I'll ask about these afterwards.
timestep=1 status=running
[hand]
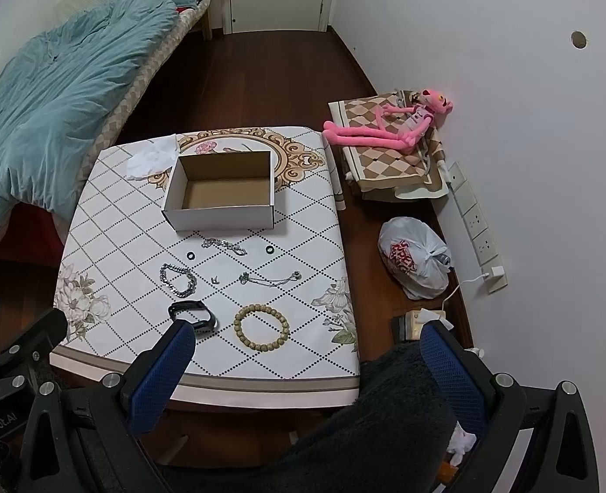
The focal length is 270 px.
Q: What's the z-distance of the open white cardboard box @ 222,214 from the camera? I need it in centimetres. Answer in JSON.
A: {"estimate_cm": 40.4}
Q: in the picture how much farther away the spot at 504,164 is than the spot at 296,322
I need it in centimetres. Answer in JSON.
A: {"estimate_cm": 16.6}
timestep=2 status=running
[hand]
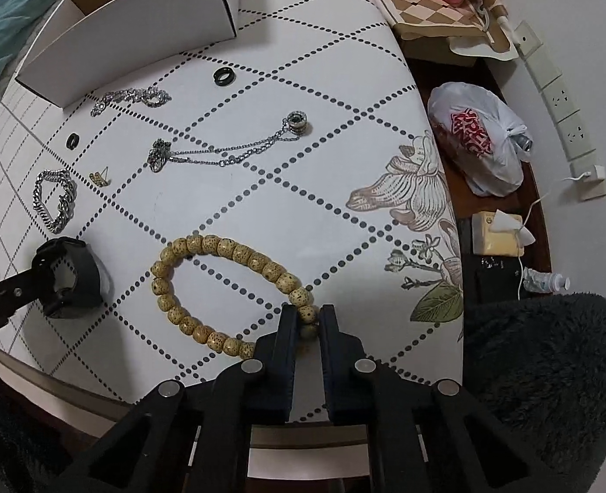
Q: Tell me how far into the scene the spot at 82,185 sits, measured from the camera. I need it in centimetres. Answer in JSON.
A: {"estimate_cm": 13.8}
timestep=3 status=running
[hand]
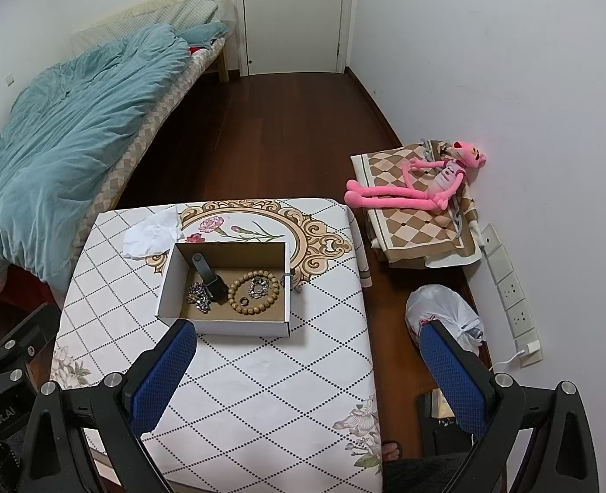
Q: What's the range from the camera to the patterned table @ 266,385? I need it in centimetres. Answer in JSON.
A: {"estimate_cm": 32.9}
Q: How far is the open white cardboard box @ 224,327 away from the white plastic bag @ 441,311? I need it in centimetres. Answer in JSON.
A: {"estimate_cm": 62.8}
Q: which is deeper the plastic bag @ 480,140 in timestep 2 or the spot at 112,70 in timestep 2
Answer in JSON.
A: {"estimate": "plastic bag @ 480,140 in timestep 2"}
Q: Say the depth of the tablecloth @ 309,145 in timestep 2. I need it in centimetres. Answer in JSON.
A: {"estimate_cm": 13.3}
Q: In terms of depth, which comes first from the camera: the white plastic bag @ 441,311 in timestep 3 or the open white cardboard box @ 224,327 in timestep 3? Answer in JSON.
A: {"estimate": "open white cardboard box"}
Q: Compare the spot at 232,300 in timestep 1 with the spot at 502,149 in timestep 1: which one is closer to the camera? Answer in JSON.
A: {"estimate": "spot at 232,300 in timestep 1"}
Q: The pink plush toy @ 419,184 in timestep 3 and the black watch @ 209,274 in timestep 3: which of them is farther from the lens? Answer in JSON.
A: {"estimate": "pink plush toy"}
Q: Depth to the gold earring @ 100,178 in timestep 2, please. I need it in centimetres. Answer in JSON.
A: {"estimate_cm": 13.8}
